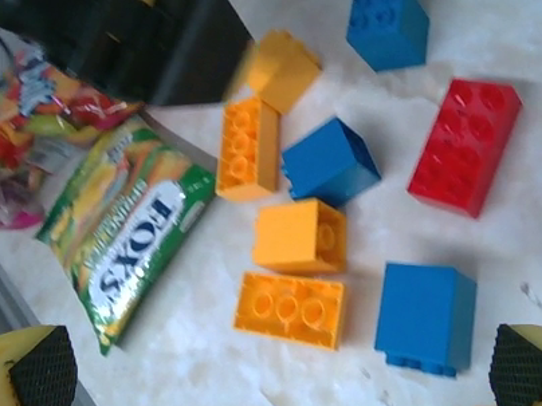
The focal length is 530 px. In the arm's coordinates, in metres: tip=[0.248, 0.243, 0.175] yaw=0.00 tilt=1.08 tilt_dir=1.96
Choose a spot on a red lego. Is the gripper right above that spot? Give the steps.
Red lego: pixel (452, 177)
Spot straight below the gripper: (521, 398)
Error right in the picture ≈ -0.006 m
Error up in the picture ≈ 0.093 m
Picture right, in the arm's axes = (cos(yaw), sin(yaw)) = (cos(0.00), sin(0.00)) = (1.000, 0.000)
Picture up, in the arm's axes = (-sin(yaw), cos(yaw)) = (0.000, 1.000)
Move = error right · picture right + error up · picture up = -0.006 · (1.000, 0.000) + 0.093 · (0.000, 1.000) = (-0.006, 0.093) m
New position = tip + move = (0.248, 0.243) + (-0.006, 0.093) = (0.242, 0.336) m
Distance to move = √((-0.006)² + 0.093²) = 0.093 m
Lined up (within 0.02 m)? 0.093 ≥ 0.02, so no
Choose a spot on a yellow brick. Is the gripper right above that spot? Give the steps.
Yellow brick: pixel (301, 235)
Spot straight below the gripper: (521, 398)
Error right in the picture ≈ -0.083 m
Error up in the picture ≈ 0.079 m
Picture right, in the arm's axes = (cos(yaw), sin(yaw)) = (cos(0.00), sin(0.00)) = (1.000, 0.000)
Picture up, in the arm's axes = (-sin(yaw), cos(yaw)) = (0.000, 1.000)
Move = error right · picture right + error up · picture up = -0.083 · (1.000, 0.000) + 0.079 · (0.000, 1.000) = (-0.083, 0.079) m
New position = tip + move = (0.248, 0.243) + (-0.083, 0.079) = (0.165, 0.322) m
Distance to move = √((-0.083)² + 0.079²) = 0.115 m
Lined up (within 0.02 m)? 0.115 ≥ 0.02, so no
